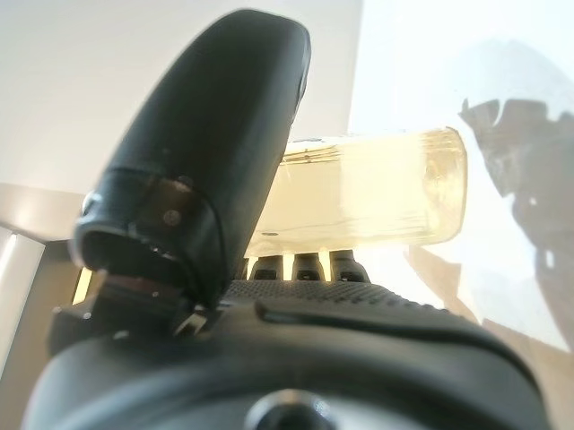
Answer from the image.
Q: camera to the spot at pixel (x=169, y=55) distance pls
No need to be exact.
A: 28 centimeters
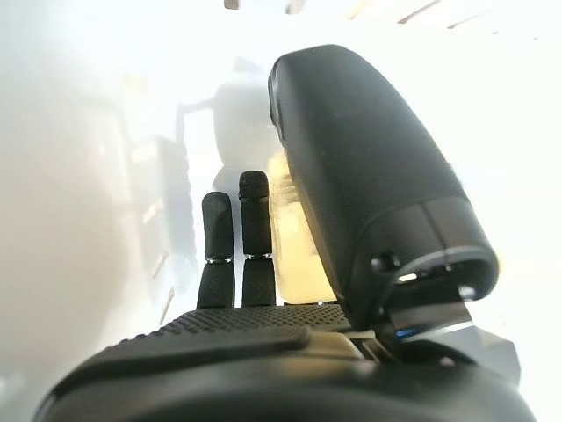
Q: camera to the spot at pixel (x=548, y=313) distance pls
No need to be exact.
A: 22 centimeters
